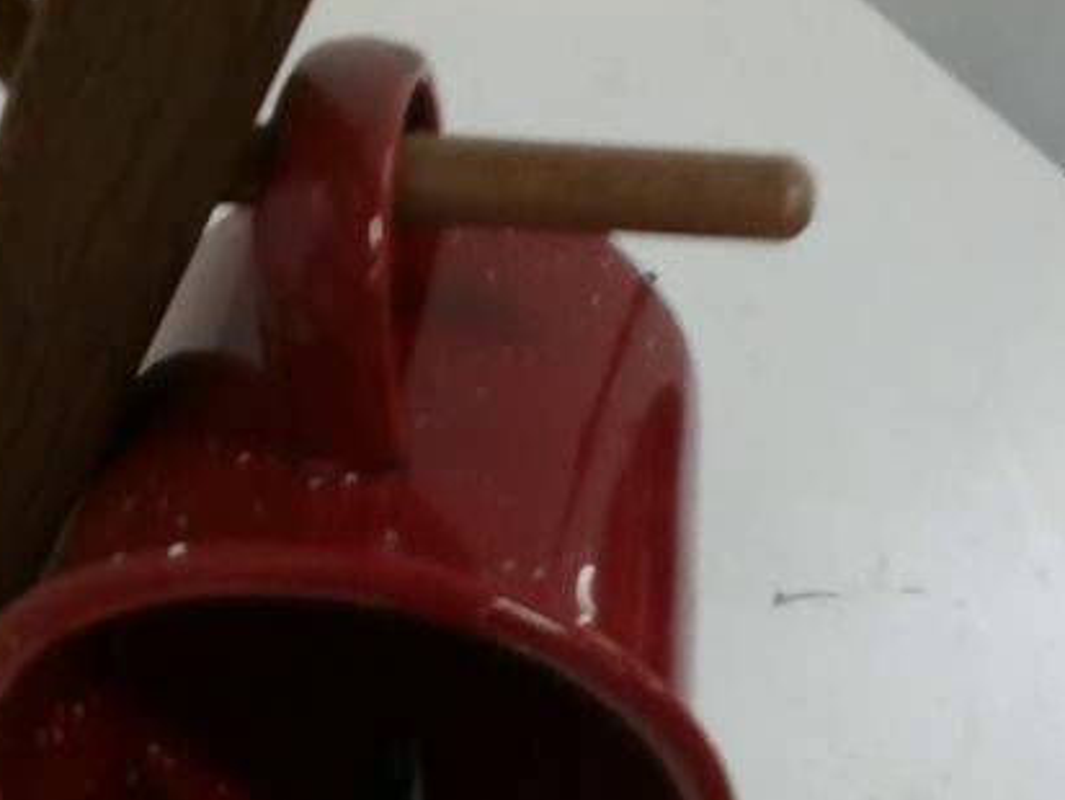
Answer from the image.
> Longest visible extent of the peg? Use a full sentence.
A ruler laid along the peg would read about 0.044m.
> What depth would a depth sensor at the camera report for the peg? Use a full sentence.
The camera is separated from the peg by 0.164m.
